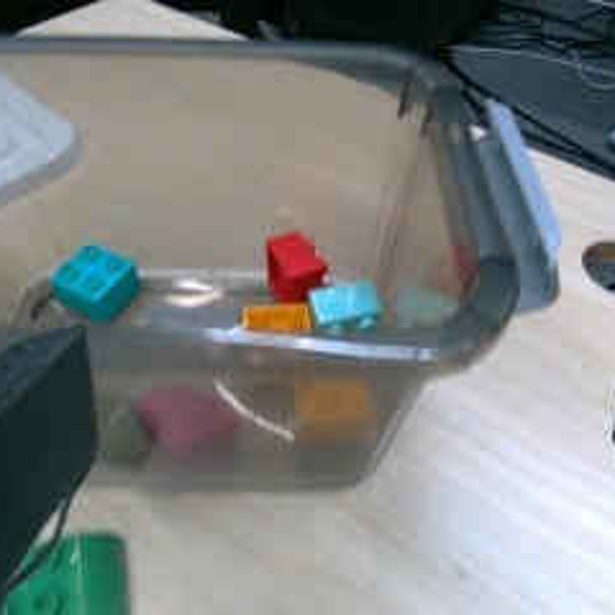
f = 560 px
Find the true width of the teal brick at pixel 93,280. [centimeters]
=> 3.8
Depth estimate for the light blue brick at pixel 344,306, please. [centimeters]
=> 26.7
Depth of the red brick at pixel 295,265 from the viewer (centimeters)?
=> 28.1
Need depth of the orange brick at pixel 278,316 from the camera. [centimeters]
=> 27.3
